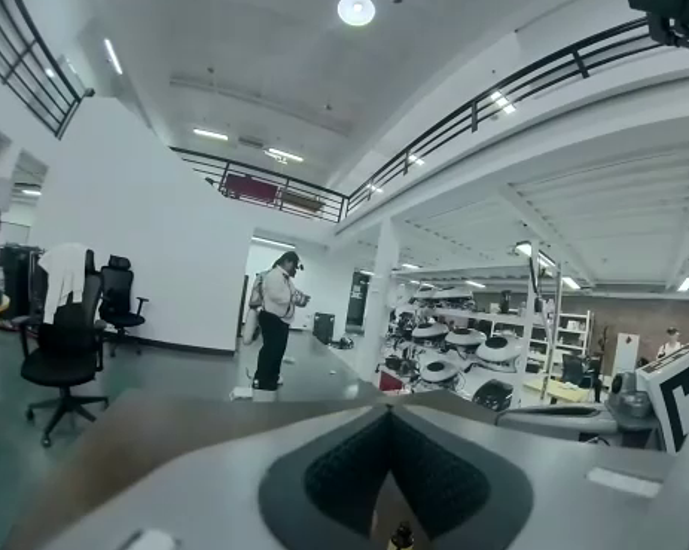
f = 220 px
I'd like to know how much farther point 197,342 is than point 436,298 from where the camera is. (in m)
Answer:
Approximately 0.92 m
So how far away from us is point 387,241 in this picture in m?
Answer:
Approximately 3.07 m
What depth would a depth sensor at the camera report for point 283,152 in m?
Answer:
Approximately 7.19 m
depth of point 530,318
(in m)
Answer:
Approximately 1.09 m
